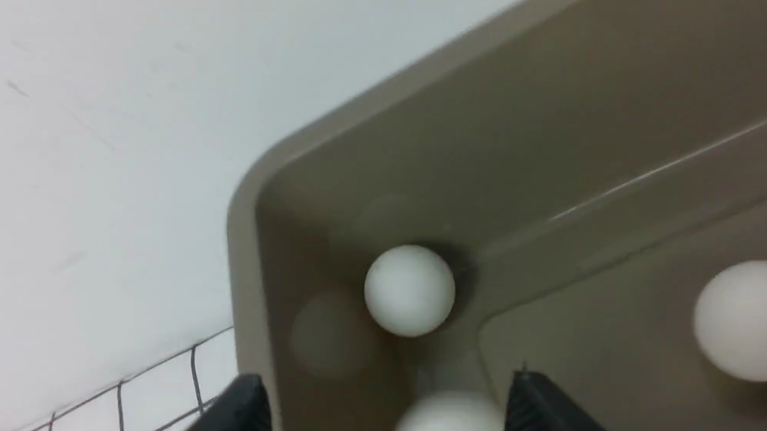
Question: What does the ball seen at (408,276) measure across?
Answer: around 37 millimeters

